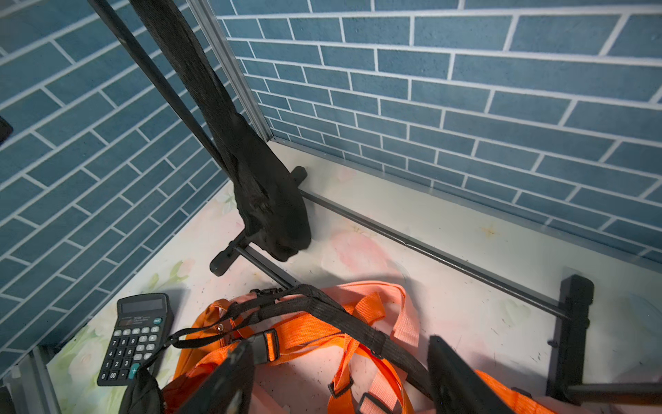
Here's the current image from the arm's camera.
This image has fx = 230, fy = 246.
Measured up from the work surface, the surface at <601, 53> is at 26 cm.
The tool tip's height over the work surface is 32 cm.
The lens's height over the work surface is 42 cm.
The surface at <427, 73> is 22 cm above the work surface.
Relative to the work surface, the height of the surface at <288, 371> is 0 cm.
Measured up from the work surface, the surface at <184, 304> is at 0 cm.
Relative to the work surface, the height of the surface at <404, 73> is 22 cm.
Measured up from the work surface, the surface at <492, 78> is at 22 cm.
